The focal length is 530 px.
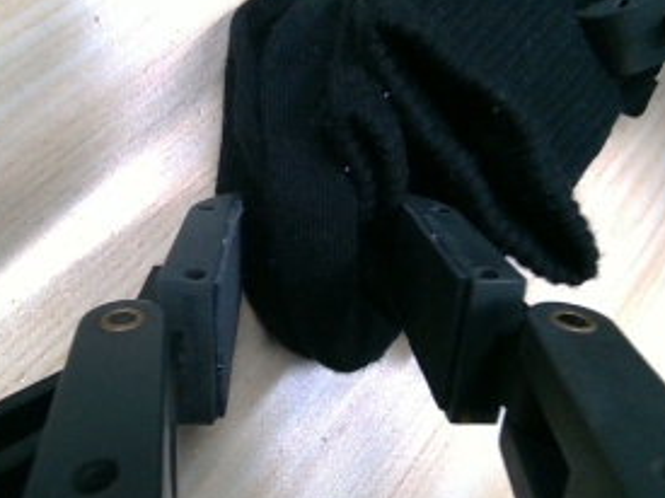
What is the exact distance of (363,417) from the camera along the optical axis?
120mm

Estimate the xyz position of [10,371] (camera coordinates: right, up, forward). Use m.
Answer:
(-0.059, -0.022, 0.091)

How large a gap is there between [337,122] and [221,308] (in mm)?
36

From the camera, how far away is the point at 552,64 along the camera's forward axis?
0.130 metres

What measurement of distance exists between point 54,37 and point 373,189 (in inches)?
2.95

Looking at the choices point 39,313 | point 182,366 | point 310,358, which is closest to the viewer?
point 182,366

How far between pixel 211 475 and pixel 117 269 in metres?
0.045

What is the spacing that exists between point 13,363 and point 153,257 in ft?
0.106

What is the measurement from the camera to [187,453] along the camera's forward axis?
0.333 feet

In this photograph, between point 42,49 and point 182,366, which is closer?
point 182,366

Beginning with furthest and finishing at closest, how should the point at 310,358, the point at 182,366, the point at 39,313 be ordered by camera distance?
the point at 310,358 → the point at 39,313 → the point at 182,366

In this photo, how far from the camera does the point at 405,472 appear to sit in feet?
0.400

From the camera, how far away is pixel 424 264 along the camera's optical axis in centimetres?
8.5

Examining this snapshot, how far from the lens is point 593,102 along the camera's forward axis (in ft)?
0.473

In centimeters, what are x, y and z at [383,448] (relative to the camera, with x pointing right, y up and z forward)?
(1.1, -4.5, 12.1)

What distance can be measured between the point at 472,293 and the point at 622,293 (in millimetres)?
115

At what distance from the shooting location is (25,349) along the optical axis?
0.092 meters

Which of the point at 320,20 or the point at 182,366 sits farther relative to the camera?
the point at 320,20

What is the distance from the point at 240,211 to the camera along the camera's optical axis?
0.095 metres

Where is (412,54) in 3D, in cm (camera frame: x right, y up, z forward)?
(1.4, 3.4, 9.2)

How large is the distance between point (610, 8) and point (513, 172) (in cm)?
7.1

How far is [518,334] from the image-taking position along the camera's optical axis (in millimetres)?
75
